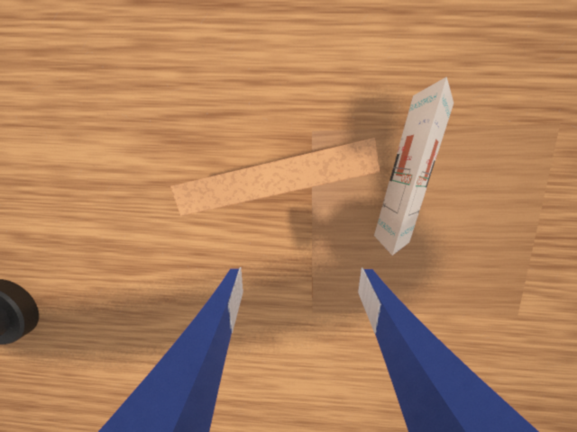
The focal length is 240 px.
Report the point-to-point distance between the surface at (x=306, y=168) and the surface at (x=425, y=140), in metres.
~0.104 m
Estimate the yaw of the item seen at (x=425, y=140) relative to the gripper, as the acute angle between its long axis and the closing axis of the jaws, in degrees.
~80°
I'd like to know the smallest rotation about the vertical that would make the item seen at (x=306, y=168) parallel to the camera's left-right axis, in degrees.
~13°
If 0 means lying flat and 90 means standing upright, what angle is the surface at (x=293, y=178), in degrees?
~0°
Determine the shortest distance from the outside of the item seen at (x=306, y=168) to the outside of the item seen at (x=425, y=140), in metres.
~0.037 m
